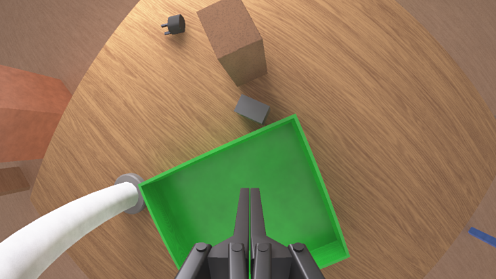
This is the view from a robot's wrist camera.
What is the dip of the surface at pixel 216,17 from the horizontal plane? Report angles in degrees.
0
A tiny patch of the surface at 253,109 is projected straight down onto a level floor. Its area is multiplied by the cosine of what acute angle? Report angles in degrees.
0
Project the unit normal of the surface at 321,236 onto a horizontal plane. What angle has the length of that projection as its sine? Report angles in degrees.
0
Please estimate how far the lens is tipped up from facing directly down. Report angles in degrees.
7
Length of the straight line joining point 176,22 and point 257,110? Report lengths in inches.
10.1
